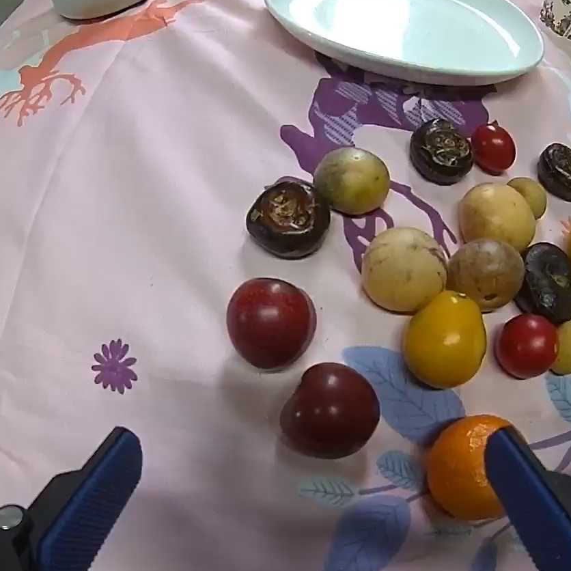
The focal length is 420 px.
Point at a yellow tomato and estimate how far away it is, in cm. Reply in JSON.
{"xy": [446, 333], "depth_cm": 17.2}
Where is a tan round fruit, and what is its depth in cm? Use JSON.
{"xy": [491, 210], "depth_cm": 20.5}
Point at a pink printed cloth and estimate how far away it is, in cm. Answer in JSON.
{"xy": [55, 256], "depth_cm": 21.2}
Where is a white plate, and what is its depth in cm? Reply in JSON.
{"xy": [388, 16], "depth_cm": 32.1}
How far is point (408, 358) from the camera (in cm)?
18.5
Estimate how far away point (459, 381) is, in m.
0.176
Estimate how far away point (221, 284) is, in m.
0.212
